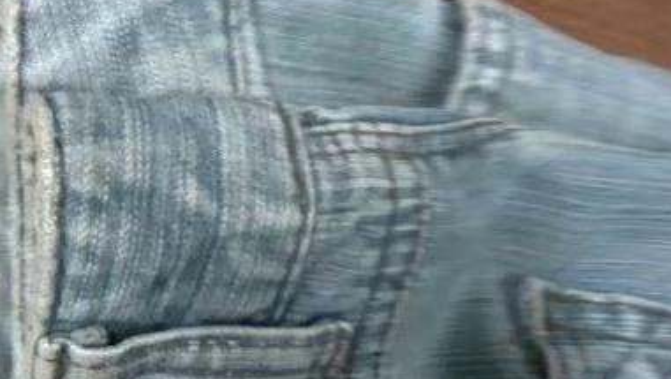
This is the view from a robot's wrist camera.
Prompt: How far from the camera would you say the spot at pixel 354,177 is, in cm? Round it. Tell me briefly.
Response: The spot at pixel 354,177 lies at roughly 12 centimeters from the camera.

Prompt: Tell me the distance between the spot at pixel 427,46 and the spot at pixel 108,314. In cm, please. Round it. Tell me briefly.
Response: The spot at pixel 427,46 and the spot at pixel 108,314 are 9 centimeters apart.

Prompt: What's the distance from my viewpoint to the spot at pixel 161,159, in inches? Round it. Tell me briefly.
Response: The depth of the spot at pixel 161,159 is 4 inches.

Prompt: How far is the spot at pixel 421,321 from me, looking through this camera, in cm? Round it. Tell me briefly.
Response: The distance from the camera to the spot at pixel 421,321 is 13 centimeters.

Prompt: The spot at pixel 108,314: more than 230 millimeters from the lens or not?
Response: nope

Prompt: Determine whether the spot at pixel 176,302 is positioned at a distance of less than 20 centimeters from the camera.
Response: yep

